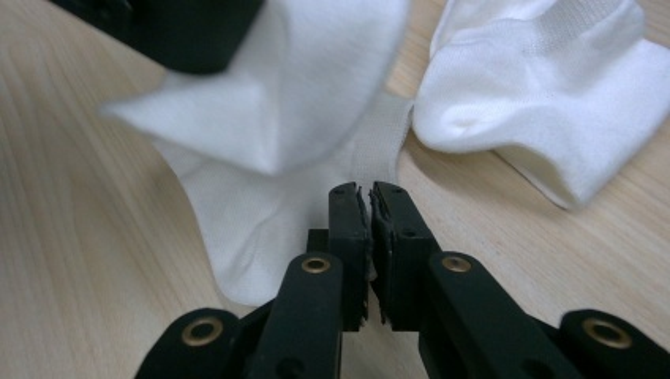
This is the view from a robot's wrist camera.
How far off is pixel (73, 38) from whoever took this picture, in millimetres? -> 172 millimetres
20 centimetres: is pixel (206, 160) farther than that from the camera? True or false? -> False
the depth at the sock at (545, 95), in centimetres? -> 12.9 centimetres
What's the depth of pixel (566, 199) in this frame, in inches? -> 4.6 inches
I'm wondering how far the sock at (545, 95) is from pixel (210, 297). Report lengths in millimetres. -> 138 millimetres
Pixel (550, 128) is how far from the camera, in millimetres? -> 119 millimetres
